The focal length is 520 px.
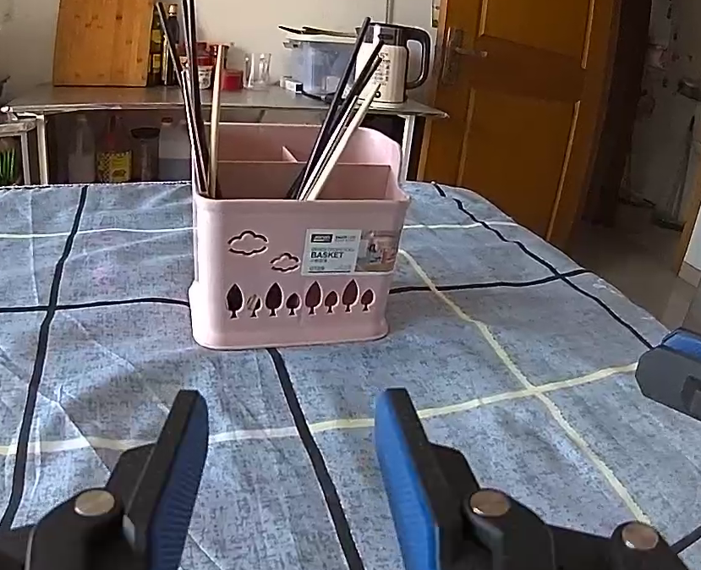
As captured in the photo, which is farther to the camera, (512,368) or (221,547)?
(512,368)

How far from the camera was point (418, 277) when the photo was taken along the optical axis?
48.9cm

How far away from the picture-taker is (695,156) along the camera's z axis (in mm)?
3357

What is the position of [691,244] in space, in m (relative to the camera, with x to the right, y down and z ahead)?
(1.993, -0.212, 2.548)

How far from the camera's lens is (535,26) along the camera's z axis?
1527mm

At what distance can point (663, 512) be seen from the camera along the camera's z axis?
0.824ft

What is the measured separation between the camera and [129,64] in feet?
4.523

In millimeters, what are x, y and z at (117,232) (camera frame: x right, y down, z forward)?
(-236, -53, 491)

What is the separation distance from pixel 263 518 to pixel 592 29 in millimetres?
1977

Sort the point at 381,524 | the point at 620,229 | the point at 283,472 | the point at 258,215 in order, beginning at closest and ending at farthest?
1. the point at 381,524
2. the point at 283,472
3. the point at 258,215
4. the point at 620,229

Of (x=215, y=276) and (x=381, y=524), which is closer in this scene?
(x=381, y=524)

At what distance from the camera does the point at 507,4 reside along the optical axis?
145.6 centimetres

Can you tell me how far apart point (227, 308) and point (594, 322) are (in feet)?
1.074

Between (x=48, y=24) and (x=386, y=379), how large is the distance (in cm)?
160.2

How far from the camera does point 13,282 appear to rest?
0.371m

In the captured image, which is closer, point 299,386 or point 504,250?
point 299,386

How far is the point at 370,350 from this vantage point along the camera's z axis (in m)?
0.375

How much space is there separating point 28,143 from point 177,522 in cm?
127.2

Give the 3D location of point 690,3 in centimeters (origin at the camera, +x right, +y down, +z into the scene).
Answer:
(243.7, -188.4, 264.7)

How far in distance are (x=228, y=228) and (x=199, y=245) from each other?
27 millimetres

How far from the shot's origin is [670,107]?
125.46 inches

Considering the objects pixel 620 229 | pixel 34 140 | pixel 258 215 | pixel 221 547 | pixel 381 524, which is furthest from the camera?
pixel 620 229

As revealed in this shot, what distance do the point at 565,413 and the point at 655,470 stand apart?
0.257 ft
